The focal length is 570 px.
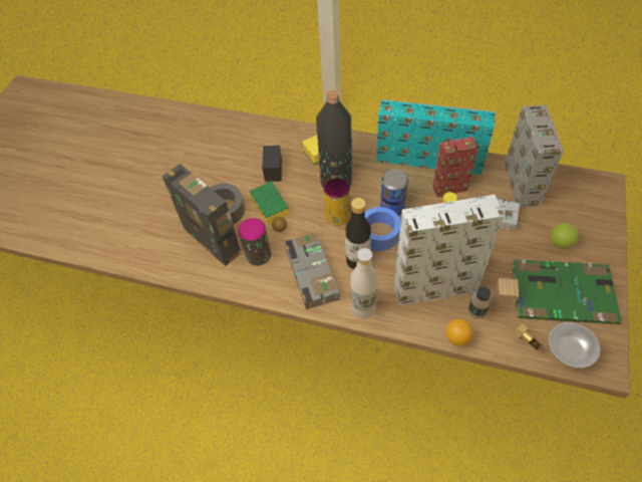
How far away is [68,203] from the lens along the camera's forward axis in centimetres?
159.0

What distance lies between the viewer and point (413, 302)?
1356mm

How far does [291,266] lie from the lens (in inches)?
56.44

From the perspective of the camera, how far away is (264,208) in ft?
4.925

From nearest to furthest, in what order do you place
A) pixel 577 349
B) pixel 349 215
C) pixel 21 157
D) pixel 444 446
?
1. pixel 577 349
2. pixel 349 215
3. pixel 21 157
4. pixel 444 446

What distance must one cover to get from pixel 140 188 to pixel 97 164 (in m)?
0.175

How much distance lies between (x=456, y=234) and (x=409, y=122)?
0.441 meters

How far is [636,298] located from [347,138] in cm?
153.8

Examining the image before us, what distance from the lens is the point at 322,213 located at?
5.009 feet

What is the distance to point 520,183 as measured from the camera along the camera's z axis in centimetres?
146.8

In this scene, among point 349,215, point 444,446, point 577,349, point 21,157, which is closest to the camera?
point 577,349

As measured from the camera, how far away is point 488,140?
1464mm

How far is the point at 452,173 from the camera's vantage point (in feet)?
4.812

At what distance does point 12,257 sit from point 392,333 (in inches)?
76.99

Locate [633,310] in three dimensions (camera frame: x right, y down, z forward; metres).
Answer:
(1.223, 0.273, 2.235)

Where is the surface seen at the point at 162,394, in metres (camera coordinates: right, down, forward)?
(-0.595, 0.572, 2.136)

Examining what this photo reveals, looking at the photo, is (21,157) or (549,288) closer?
(549,288)

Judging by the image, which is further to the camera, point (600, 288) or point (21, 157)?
point (21, 157)

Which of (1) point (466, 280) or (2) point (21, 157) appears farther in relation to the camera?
(2) point (21, 157)

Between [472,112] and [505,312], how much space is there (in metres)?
0.511

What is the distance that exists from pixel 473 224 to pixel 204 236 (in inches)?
25.78

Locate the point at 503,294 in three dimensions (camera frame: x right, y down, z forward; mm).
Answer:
(415, 122, 1303)

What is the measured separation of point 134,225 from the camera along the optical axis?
1.535 meters
